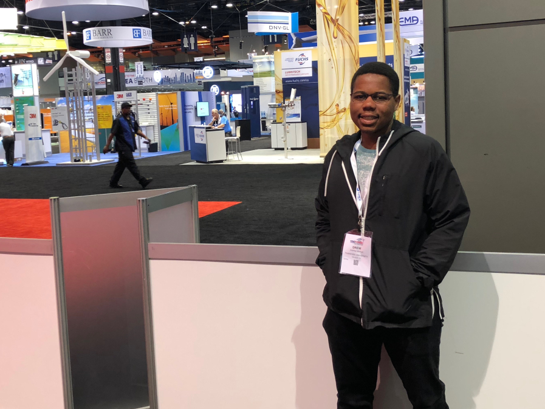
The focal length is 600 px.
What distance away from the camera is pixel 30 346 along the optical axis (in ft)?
8.35

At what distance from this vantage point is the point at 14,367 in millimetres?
2592

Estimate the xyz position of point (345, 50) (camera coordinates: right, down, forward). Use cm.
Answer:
(157, -333, 1294)

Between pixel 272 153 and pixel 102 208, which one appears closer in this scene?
pixel 102 208

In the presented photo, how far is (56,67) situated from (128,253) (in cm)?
1278

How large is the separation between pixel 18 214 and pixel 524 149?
6.98 metres

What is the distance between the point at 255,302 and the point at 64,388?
95 centimetres

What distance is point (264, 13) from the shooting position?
17711 mm

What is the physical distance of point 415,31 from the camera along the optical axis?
18.4m

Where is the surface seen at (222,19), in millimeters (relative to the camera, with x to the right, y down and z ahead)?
(-2312, -8598, 27674)

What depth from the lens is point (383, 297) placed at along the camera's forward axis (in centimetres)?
169

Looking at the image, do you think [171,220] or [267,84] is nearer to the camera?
[171,220]

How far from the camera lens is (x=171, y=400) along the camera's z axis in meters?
2.38

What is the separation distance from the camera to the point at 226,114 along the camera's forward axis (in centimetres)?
2141

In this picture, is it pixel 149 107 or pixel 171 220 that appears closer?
pixel 171 220

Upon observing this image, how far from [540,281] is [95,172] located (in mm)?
12511

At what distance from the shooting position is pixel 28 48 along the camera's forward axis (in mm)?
16600

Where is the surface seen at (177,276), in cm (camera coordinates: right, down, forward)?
(-36, 27, 228)

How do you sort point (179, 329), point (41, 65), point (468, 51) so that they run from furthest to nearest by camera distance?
point (41, 65) → point (468, 51) → point (179, 329)

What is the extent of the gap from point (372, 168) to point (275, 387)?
36.8 inches

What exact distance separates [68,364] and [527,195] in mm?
2507

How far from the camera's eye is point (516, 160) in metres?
3.36

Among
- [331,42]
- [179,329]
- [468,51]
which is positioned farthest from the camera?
[331,42]
